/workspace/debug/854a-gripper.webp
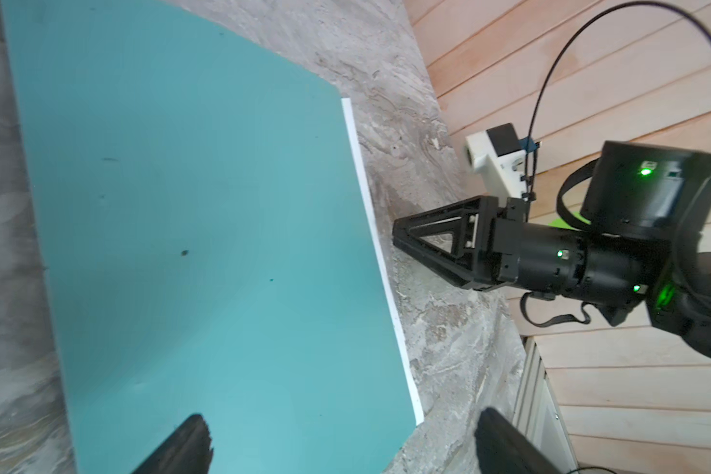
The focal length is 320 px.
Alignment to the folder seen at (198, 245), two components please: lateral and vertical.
8.2 cm left and 0.1 cm up, roughly.

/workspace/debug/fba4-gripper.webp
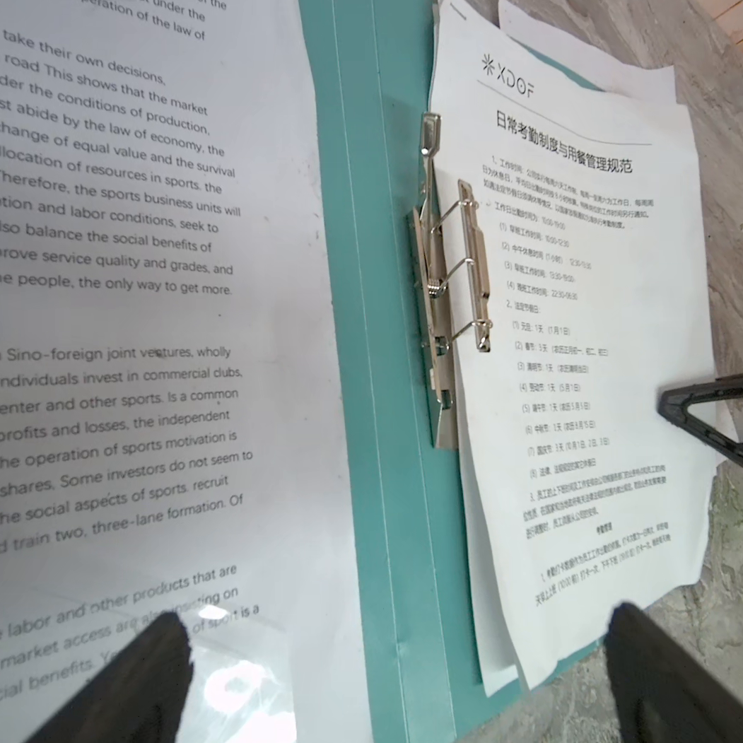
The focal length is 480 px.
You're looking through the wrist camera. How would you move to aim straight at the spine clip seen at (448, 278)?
Needs 2.4 cm right and 2.5 cm up to point at the spine clip seen at (448, 278).

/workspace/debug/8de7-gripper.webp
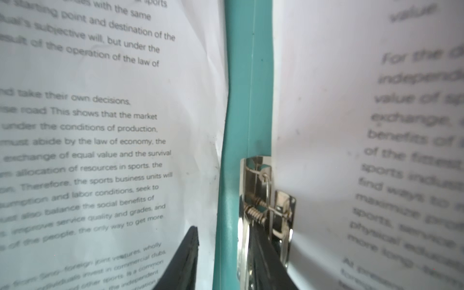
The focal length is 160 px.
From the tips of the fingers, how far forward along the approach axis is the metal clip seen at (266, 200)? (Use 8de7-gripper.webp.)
About 1.5 cm along the axis.

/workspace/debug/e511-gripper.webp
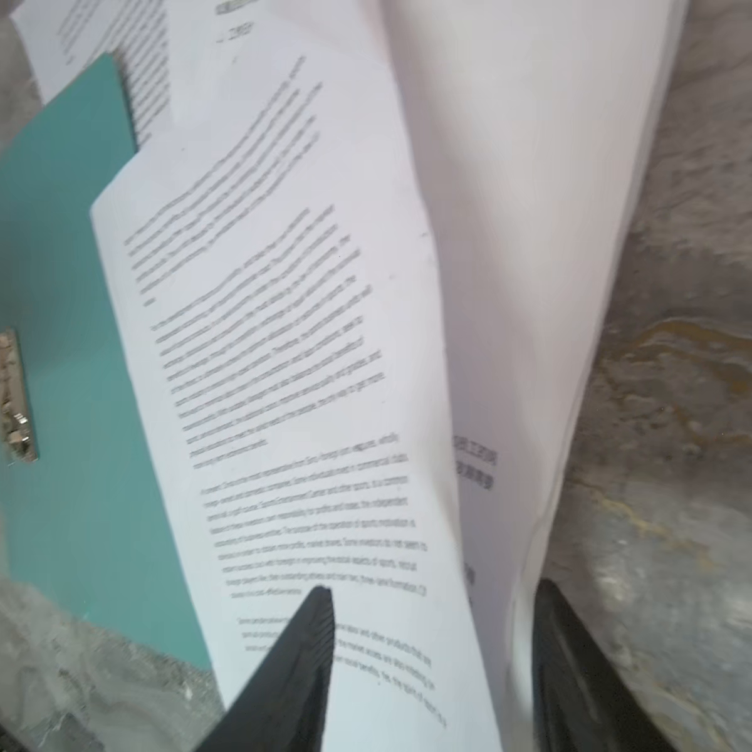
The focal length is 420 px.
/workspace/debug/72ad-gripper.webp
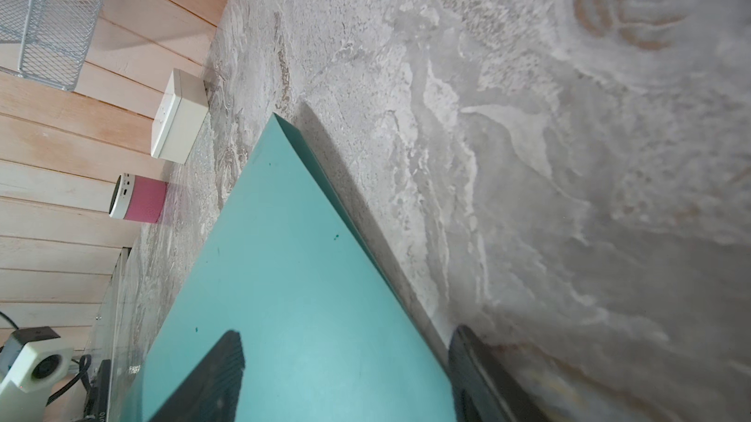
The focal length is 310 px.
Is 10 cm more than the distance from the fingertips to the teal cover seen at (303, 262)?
yes

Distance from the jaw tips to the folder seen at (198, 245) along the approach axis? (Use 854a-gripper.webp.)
About 10.7 cm.

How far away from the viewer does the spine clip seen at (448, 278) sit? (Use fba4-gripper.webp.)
Somewhere near 20.3 cm.

